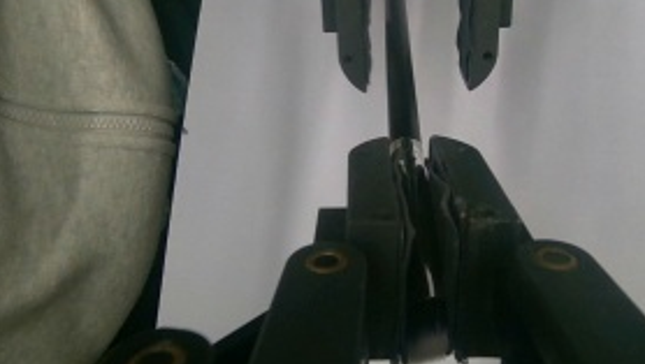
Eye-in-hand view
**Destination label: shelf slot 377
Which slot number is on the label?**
The label says slot 377.

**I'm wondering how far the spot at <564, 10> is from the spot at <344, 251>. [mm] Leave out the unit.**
205

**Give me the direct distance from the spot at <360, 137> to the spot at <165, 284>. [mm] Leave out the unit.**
122

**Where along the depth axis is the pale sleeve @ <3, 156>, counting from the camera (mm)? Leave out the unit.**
267

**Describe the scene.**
Black gripper jaws at the bottom close around a thin dark rod that runs up out of view. Two more dark, pointed jaw-like parts hang down at the top, one on each side of the rod. Behind them is a plain pale surface, with beige-grey fabric along the left side.

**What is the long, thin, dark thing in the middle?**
A dark rod or shaft.

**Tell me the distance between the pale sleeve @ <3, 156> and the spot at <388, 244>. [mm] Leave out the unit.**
253

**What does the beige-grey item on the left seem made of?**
It seems to be made of fabric, with a stitched seam across it.

